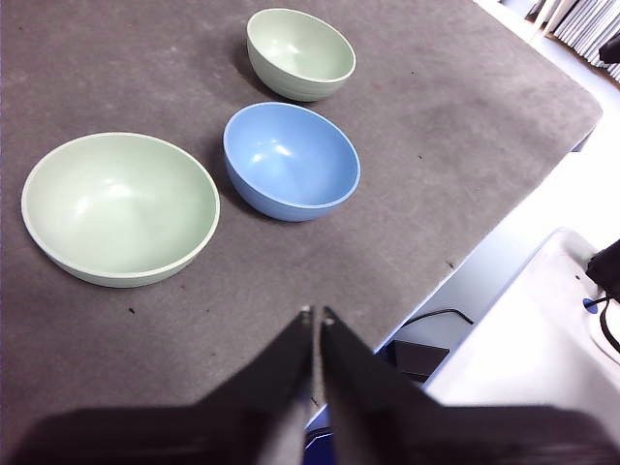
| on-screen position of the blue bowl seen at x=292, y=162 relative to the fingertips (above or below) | above |
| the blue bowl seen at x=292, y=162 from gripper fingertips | 36.4 centimetres |
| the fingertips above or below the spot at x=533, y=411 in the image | above |
